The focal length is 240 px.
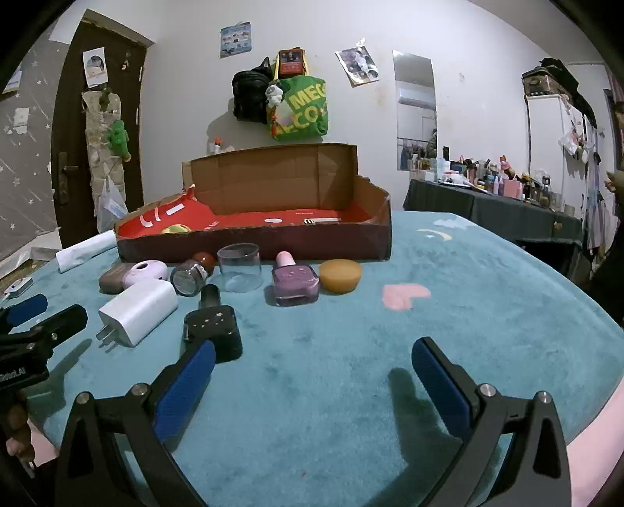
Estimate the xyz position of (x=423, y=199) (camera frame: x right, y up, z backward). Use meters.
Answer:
(0.630, 0.408, -1.218)

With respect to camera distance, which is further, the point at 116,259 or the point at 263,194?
the point at 263,194

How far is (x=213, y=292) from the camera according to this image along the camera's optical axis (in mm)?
172

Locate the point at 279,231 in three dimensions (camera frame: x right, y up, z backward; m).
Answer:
(-0.033, 0.039, -0.233)

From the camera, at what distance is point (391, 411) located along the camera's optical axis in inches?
3.65

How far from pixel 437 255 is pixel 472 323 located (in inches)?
5.45

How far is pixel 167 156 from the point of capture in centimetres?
125.2

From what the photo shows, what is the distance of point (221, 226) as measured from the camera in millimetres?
407

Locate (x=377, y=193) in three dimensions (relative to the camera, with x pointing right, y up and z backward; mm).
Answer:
(77, 92, -267)

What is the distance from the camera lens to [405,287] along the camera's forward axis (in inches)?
7.82

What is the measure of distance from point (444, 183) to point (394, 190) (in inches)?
14.57

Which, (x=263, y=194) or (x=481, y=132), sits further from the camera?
(x=481, y=132)

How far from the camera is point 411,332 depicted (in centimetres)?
14.5

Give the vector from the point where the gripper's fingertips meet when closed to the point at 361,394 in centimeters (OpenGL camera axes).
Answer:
(2.3, -2.4, 2.5)

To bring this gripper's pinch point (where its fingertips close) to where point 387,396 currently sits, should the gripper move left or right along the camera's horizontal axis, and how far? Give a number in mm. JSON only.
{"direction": "right", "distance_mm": 35}

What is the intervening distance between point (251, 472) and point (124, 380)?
96 millimetres

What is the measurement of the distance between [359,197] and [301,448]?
385 mm

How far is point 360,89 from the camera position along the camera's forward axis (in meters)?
1.129

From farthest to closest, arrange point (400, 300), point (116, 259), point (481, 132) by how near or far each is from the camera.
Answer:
point (481, 132)
point (116, 259)
point (400, 300)

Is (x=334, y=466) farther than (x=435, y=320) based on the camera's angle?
No

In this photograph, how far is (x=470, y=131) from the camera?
3.963 ft

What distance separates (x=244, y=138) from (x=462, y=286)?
56.80 inches

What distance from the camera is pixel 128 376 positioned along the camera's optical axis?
0.103 m

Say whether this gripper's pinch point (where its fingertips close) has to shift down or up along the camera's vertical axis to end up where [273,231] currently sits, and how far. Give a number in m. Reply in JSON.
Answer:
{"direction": "up", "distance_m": 0.076}

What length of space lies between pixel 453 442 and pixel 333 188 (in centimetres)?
46.0

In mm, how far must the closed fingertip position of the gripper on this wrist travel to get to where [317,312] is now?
43

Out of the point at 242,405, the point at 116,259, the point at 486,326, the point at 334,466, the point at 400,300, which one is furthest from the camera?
the point at 116,259
